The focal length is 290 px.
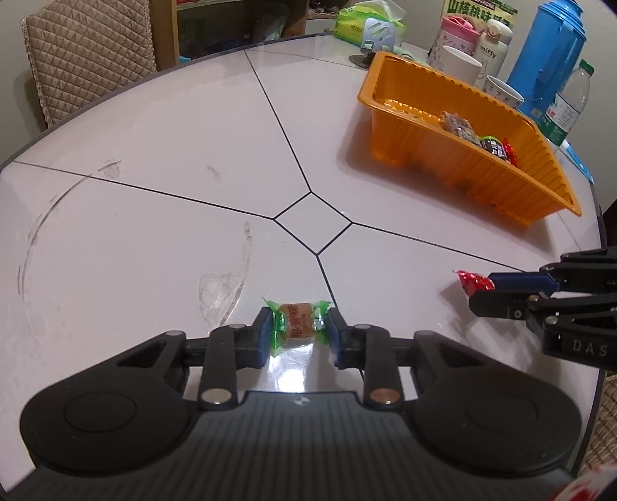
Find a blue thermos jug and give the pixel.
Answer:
[551,50]

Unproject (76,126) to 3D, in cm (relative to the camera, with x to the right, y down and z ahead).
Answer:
(-30.5, -16.0, 27.8)

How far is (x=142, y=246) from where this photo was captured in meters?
0.196

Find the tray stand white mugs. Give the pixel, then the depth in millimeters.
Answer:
(461,64), 379 millimeters

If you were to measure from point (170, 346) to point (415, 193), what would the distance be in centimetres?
25.1

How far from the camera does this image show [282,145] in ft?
0.911

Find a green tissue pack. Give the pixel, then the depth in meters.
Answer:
[349,24], 0.511 meters

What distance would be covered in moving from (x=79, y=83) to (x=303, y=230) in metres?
0.947

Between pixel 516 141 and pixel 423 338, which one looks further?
pixel 516 141

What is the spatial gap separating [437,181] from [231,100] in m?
0.262

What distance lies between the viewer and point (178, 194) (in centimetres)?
22.8

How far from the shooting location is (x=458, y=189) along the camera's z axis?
0.275 m

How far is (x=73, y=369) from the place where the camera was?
135mm

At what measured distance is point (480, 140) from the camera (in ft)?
1.082

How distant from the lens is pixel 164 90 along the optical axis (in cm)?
33.3

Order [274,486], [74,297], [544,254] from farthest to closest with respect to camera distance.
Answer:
[544,254]
[74,297]
[274,486]

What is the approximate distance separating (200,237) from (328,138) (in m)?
0.174

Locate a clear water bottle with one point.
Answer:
(567,103)

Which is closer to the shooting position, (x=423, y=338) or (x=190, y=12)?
(x=423, y=338)

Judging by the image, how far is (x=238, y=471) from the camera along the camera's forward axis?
3.8cm

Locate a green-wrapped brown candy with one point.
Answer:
(295, 326)

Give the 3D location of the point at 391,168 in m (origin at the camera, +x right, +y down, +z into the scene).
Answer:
(0.093, -0.077, 0.279)
